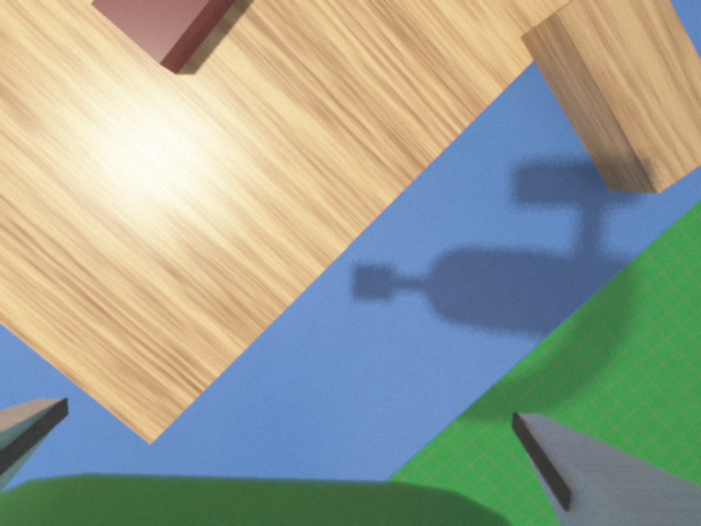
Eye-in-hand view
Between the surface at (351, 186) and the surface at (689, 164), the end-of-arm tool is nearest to the surface at (351, 186).
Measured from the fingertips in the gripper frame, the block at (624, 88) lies 15.9 centimeters to the right, 9.7 centimeters up and 16.0 centimeters forward.
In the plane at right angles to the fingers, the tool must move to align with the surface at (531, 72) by 12.8 centimeters to the right and 11.3 centimeters up.
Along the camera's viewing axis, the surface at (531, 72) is 30.1 centimeters out.
